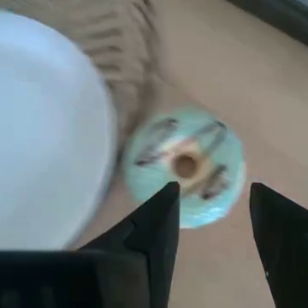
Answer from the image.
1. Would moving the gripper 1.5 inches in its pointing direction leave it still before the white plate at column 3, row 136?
Yes
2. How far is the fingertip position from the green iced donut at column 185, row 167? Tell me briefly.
Looks like 3.0 inches.
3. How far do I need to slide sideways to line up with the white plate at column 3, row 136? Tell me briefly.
Probably 5.6 inches to the left.
